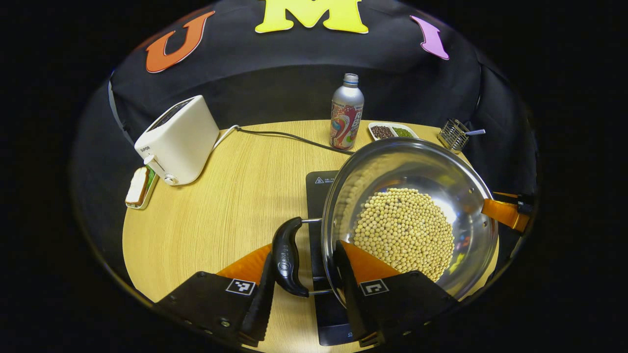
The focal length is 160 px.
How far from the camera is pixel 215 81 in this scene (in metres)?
0.308

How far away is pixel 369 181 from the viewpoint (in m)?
0.188

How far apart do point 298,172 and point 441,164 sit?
25.5cm

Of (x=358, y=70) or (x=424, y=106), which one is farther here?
(x=424, y=106)

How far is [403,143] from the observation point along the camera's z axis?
165 mm

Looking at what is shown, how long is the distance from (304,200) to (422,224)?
0.637ft

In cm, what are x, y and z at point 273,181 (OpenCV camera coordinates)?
(-7.6, 0.4, 29.4)

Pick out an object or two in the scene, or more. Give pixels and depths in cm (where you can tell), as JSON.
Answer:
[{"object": "metal bottle", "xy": [346, 115], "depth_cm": 26.3}, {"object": "black side handle", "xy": [286, 257], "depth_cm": 10.7}, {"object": "black induction cooktop", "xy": [319, 184], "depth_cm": 22.4}, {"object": "steel pot", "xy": [402, 162], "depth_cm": 18.5}, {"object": "white toaster", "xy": [178, 139]}]

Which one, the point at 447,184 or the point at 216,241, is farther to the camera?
the point at 216,241

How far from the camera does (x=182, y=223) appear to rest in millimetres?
226

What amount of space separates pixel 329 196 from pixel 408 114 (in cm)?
60.2

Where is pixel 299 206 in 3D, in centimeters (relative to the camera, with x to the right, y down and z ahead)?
(-2.3, 5.2, 26.1)

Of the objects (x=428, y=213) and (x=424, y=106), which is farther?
(x=424, y=106)

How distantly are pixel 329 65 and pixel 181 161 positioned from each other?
0.467 m

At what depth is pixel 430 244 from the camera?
0.153 m

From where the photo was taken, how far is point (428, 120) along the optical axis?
48.0 centimetres

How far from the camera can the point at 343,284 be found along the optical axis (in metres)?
0.082

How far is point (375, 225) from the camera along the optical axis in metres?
0.180
